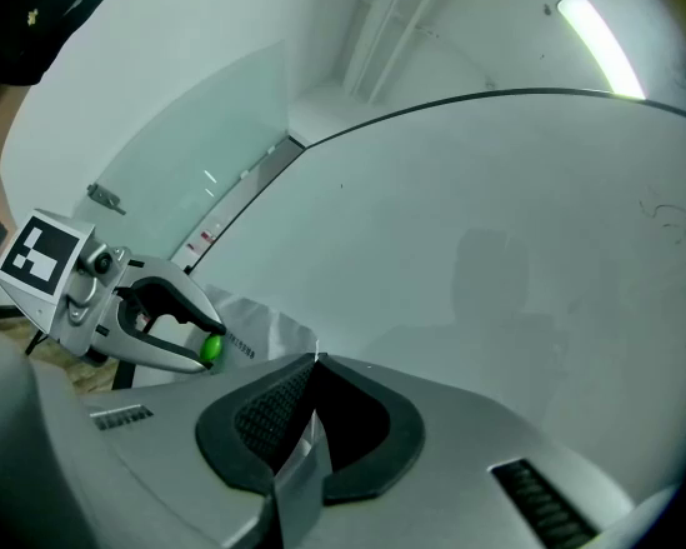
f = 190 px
1. Need to know the nearer one: the spot at (251,90) or the spot at (421,101).
the spot at (251,90)
2. Calculate the distance from the spot at (421,101) to the spot at (198,198). In cm, please.
246.7 cm
3. Compare the depth of the spot at (189,201) and the spot at (427,354); which is closer to the camera?
the spot at (427,354)
